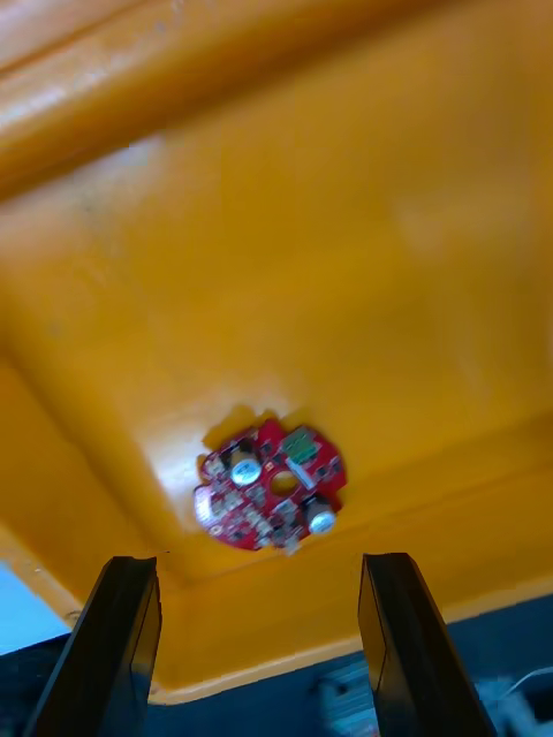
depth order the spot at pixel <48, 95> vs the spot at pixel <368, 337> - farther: the spot at pixel <368, 337>
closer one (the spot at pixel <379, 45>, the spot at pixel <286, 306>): the spot at pixel <379, 45>
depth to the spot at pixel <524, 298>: 9 inches
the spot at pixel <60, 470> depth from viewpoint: 9 inches
